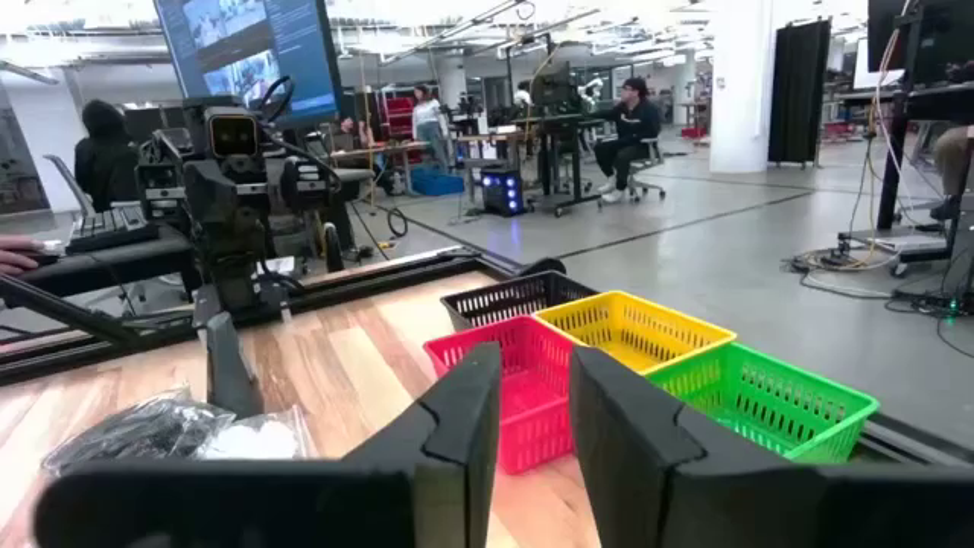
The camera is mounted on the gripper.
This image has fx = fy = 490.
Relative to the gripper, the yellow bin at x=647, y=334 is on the right.
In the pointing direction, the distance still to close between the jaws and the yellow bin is 345 millimetres.
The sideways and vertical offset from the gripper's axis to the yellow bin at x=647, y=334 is 146 millimetres to the right and 172 millimetres down.
